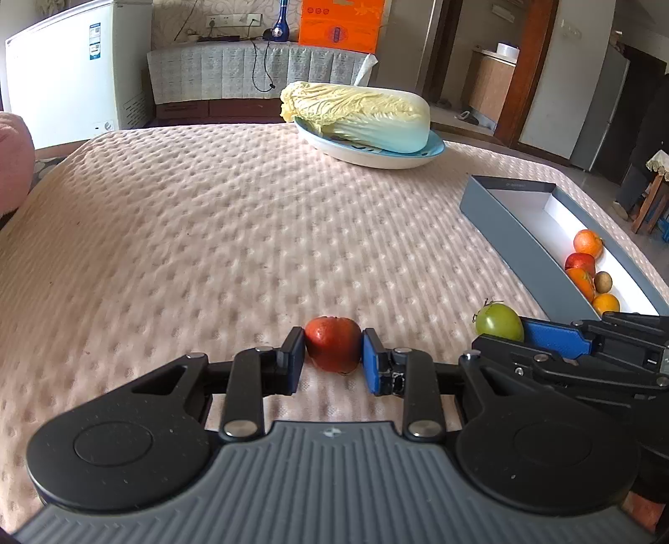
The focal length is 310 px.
Please verify whether the lens is less than 39 cm from the grey box at (523,247). Yep
Distance of the red fruit at (333,350) from the lens? In cm, please. Roughly is fine. Leave out the unit. 14
For my depth test, please say which of the spot at pixel (309,382) and the spot at pixel (328,15) is the farther object. spot at pixel (328,15)
distance camera the spot at pixel (490,49)
In cm, please. Roughly is fine. Leave out the unit. 264
Kindly provide the distance between the grey box at (523,247) and the spot at pixel (490,49). In cm, please. Roughly is fine. Leave out the unit. 381
please estimate depth for the spot at pixel (323,235)
In cm, please. Roughly is fine. Leave out the unit. 25
